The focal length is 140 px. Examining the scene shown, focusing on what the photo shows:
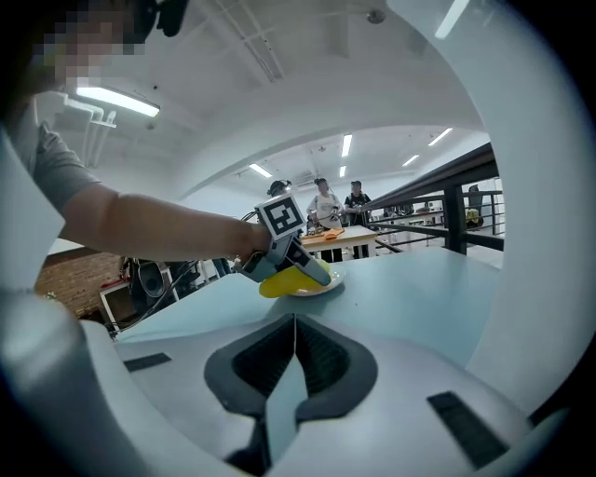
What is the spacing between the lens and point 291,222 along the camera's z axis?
234mm

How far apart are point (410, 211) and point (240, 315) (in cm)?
277.1

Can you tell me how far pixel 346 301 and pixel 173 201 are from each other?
11.516 feet

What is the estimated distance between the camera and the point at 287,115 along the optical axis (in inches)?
62.38

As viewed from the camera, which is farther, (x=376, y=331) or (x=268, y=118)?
(x=268, y=118)

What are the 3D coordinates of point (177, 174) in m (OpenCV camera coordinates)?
(-2.502, -1.394, 2.220)

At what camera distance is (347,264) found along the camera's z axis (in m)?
0.405

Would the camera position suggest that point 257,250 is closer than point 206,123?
Yes

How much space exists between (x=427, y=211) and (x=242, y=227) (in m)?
2.618

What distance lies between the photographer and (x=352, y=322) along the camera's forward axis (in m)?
0.170

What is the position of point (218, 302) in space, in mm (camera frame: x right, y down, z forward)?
(-196, 147, 303)

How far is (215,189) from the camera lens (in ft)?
11.364

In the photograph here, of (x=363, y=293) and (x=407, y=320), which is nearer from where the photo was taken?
(x=407, y=320)

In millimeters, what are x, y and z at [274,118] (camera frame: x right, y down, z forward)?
(-348, -1770, 1631)

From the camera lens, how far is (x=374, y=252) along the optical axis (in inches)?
38.28

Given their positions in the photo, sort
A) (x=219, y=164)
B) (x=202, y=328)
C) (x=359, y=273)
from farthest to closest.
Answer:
(x=219, y=164), (x=359, y=273), (x=202, y=328)

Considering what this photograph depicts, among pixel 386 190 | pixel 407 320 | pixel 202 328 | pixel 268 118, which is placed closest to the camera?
pixel 407 320

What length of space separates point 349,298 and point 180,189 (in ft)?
11.238

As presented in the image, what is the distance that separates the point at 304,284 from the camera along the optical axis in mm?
263

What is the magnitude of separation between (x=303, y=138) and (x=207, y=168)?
1681 millimetres

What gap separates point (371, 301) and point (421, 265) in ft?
0.607

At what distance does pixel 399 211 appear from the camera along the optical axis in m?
2.100

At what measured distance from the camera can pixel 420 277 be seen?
22.1cm
